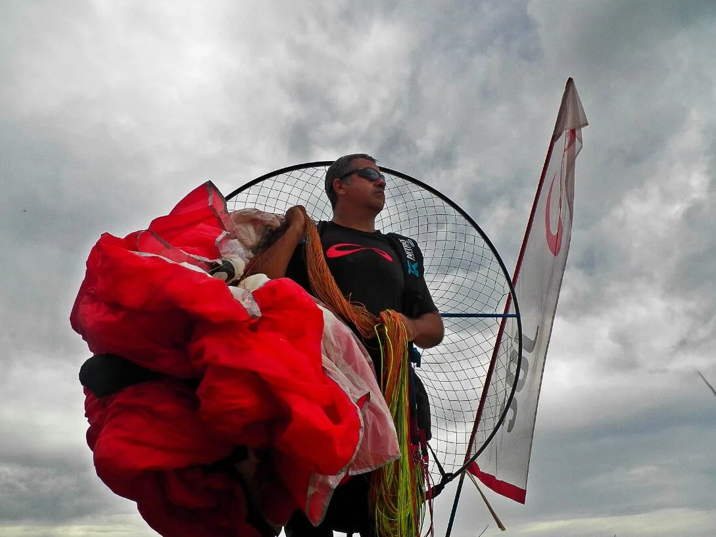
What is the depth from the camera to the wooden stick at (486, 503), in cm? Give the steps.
Edge pixels: (468, 471), (504, 531)
Physical size across the line of sight ≈ 42.4 cm
Size in pixels = √((504 - 468)² + (531 - 471)²) = 70 px
Focal length ≈ 650 px
Distance from the camera = focal length × physical size / size in pixels = 650 × 42.4 / 70 = 393.7 cm
